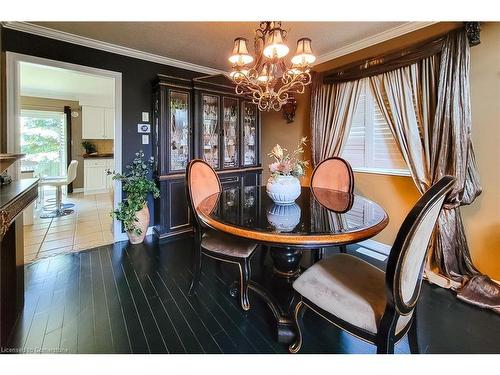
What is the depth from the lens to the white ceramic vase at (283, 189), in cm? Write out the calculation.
Edge pixels: (266, 189), (301, 189)
Actual size across the view ≈ 26.3 cm
Apparent size = 301 − 266 = 35 px
Focal length ≈ 250 px
Depth = focal length × actual size / apparent size = 250 × 26.3 / 35 = 187.9 cm
